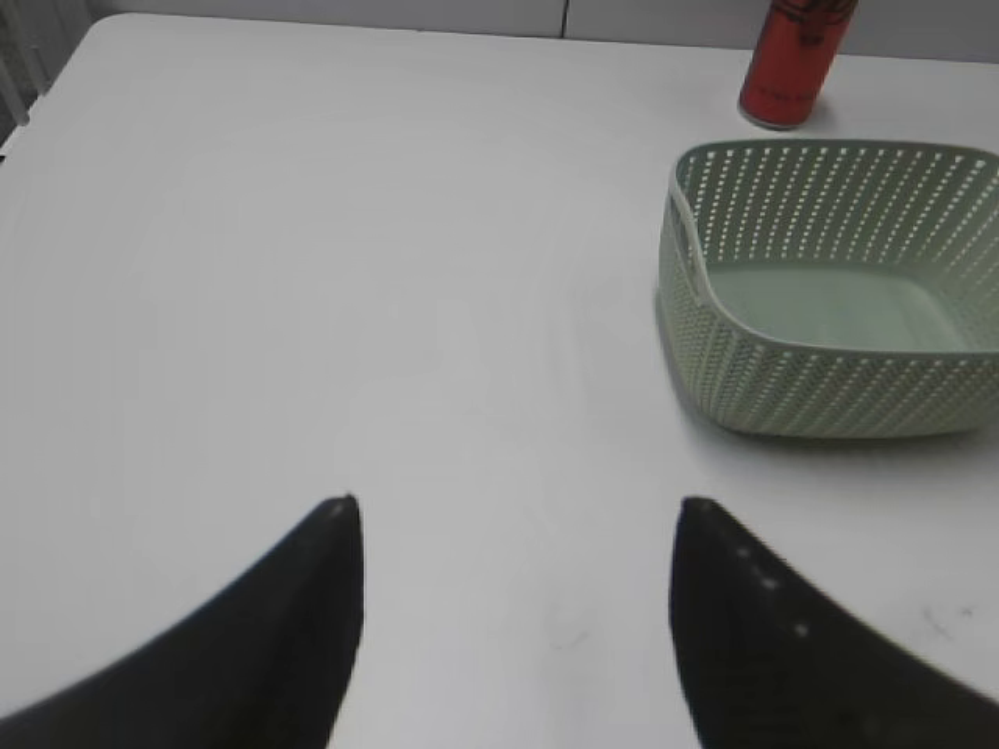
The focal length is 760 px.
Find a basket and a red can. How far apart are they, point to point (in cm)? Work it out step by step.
Basket: pixel (828, 312), depth ≈ 46.4 cm
Red can: pixel (793, 60), depth ≈ 55.6 cm
Offset across the image ≈ 18.7 cm
Depth offset = 55.6 - 46.4 = 9.2 cm
Distance = sqrt(offset across the image^2 + depth offset^2) = sqrt(18.7^2 + 9.2^2) = 20.8 cm
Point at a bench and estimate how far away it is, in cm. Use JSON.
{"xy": [312, 234], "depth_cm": 49.9}
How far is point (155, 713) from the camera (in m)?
0.065
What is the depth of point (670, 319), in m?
0.396
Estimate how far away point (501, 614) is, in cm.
33.9
